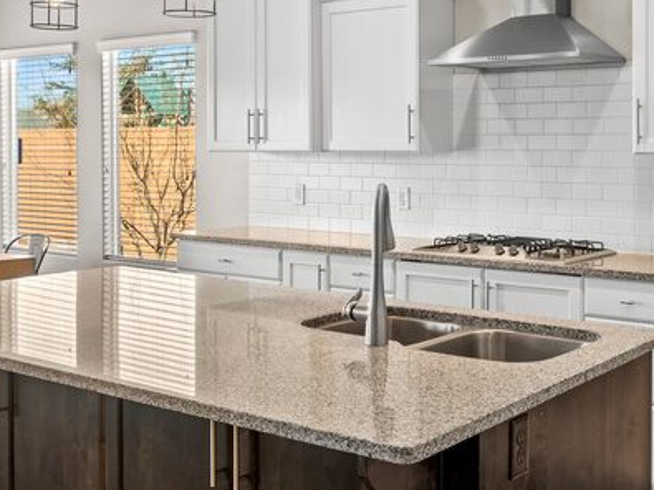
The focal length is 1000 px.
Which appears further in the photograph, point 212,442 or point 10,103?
point 10,103

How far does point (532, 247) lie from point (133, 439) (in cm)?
243

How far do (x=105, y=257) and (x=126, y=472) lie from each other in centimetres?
453

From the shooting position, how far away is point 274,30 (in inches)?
211

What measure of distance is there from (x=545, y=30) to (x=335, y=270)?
5.01 ft

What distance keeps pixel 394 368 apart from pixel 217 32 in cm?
364

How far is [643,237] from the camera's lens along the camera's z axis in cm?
454

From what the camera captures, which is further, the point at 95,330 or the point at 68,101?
the point at 68,101

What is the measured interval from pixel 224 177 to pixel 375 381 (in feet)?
13.7

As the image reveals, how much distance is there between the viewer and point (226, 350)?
8.28 ft

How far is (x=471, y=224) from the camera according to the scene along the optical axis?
515cm

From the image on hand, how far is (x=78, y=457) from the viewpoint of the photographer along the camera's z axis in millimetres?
2752

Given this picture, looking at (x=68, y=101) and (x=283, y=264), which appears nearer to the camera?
(x=283, y=264)

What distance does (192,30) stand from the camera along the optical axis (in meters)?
6.26

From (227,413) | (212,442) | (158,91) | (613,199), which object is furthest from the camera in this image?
(158,91)

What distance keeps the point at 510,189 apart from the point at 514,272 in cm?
83

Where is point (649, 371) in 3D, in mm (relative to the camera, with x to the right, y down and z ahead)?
(894, 345, 2782)

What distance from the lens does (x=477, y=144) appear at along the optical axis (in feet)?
16.6

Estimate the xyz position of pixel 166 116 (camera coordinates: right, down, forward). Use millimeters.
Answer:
(-1065, -859, 6584)

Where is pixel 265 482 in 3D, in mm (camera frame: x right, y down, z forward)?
(-139, 537, 2351)

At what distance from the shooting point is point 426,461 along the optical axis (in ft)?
6.85

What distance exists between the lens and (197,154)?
6.44m

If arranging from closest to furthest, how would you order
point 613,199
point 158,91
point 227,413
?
1. point 227,413
2. point 613,199
3. point 158,91
